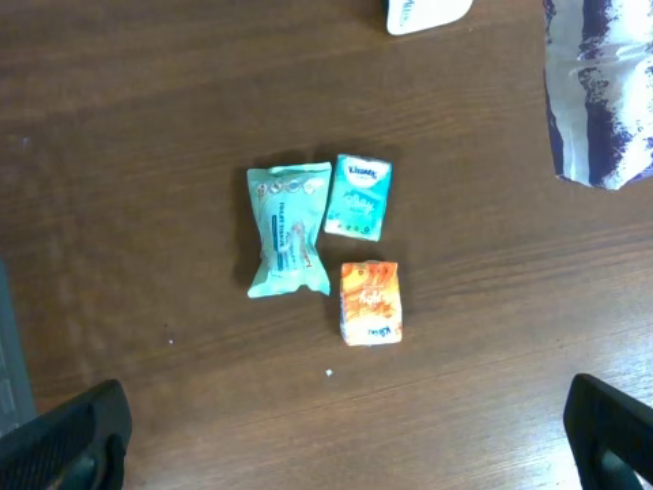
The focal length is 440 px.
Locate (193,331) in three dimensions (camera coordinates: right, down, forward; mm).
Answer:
(-125, 82, 427)

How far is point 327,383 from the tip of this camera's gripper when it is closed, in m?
0.343

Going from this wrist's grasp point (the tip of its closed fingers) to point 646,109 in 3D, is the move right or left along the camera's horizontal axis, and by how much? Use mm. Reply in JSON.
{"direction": "right", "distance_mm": 127}

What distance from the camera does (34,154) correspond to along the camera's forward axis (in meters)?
0.440

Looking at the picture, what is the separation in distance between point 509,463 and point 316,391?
0.664ft

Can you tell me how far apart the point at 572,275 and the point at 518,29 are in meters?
0.266

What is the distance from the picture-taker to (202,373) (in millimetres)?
424

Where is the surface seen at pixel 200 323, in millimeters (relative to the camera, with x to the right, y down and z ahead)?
(-119, 75, 428)

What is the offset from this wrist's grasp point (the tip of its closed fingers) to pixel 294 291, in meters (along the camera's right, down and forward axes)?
(-0.035, 0.012, 0.335)

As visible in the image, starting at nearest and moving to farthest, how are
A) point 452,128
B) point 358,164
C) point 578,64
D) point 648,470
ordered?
point 648,470 < point 578,64 < point 358,164 < point 452,128

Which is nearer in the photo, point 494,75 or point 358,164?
point 358,164

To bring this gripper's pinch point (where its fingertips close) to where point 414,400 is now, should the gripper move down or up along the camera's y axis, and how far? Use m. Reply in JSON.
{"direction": "down", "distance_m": 0.117}

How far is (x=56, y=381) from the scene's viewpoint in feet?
1.383

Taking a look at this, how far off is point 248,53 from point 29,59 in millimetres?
213

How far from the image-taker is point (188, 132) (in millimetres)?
443

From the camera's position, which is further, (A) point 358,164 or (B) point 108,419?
(A) point 358,164

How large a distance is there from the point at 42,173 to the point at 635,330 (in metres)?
0.609

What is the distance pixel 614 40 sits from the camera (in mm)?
169

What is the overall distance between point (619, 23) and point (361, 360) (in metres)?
0.337

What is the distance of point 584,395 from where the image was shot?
85 mm

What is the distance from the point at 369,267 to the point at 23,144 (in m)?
0.353

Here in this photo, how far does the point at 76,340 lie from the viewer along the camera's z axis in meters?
0.425

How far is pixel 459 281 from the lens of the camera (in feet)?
1.421

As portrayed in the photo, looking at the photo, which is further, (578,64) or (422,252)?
(422,252)

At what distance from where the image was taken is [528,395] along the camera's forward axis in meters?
0.424

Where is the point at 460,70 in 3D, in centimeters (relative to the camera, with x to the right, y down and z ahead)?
(14.0, -18.2, 45.2)

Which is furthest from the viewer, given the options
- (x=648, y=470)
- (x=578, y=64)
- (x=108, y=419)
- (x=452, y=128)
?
(x=452, y=128)
